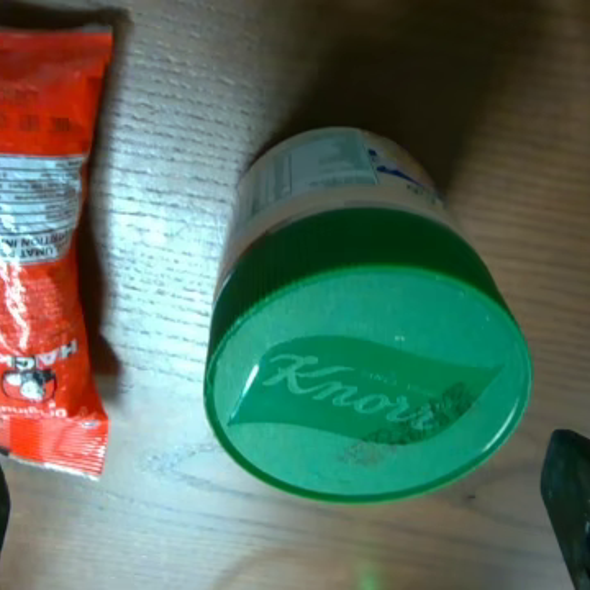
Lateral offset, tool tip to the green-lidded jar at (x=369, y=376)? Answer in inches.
Maybe 0.8 inches to the right.
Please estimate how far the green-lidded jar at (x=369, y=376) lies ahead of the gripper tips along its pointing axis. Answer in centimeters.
The green-lidded jar at (x=369, y=376) is 1.3 centimeters ahead.
